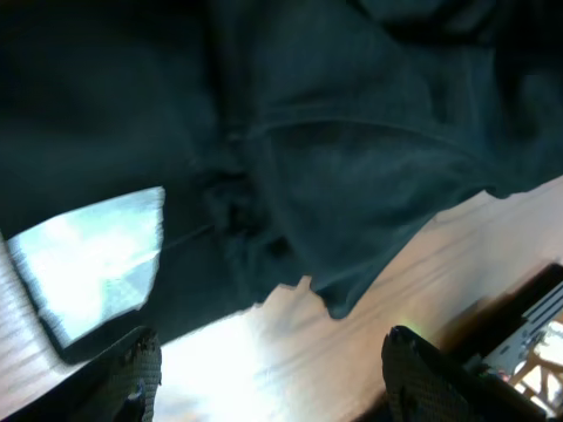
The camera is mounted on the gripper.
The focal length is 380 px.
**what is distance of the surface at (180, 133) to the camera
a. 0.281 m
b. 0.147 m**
b

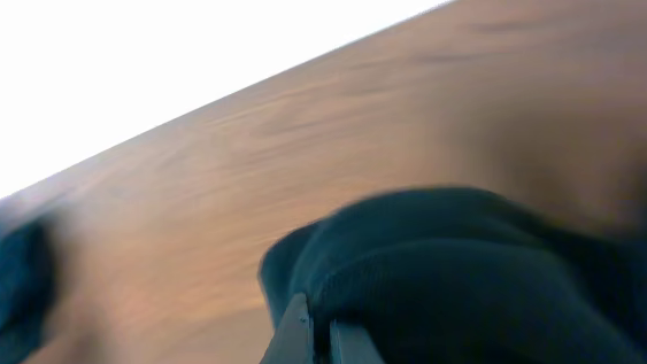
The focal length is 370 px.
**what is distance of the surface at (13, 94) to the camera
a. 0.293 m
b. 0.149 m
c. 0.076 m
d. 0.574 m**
d

